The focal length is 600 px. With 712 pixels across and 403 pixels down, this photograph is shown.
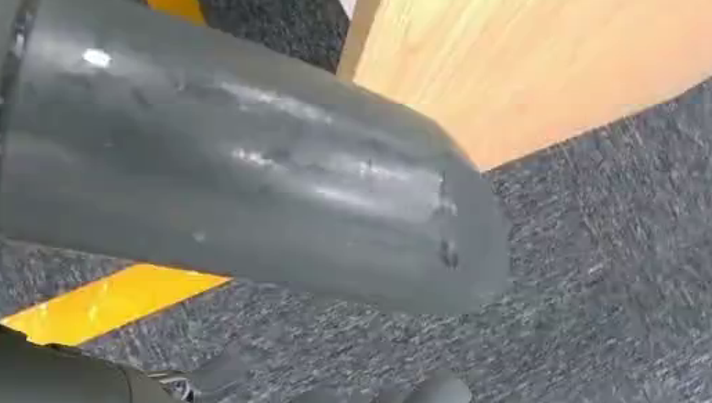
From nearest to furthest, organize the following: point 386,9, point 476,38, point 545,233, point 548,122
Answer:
point 386,9
point 476,38
point 548,122
point 545,233

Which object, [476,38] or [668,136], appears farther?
[668,136]

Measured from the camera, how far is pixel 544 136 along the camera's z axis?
27.38 inches

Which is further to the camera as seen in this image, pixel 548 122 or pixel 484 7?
pixel 548 122

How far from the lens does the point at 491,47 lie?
0.325 m

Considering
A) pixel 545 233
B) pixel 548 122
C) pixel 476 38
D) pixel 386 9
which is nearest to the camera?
pixel 386 9

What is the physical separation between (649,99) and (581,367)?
1.106ft

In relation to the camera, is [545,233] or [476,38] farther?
[545,233]

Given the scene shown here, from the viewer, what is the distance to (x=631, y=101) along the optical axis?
711 mm

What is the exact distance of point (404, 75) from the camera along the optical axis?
0.306 metres

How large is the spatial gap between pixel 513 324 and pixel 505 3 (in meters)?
0.534

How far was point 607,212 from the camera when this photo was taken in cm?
78.7

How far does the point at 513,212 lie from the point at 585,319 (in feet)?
0.518

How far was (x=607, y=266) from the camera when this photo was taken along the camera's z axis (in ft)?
2.530

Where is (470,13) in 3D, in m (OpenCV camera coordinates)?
(0.049, -0.081, 0.268)

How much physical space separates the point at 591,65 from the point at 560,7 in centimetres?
16.4

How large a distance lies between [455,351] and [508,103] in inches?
14.14

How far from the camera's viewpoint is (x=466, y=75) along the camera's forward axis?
0.351 meters

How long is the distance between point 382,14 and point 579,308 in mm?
619

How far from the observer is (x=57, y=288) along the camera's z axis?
2.139 ft

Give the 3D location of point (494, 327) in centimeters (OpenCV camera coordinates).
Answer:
(16.6, 15.3, 73.0)

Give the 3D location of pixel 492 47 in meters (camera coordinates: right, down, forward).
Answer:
(0.071, -0.080, 0.325)

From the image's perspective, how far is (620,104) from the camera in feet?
2.272
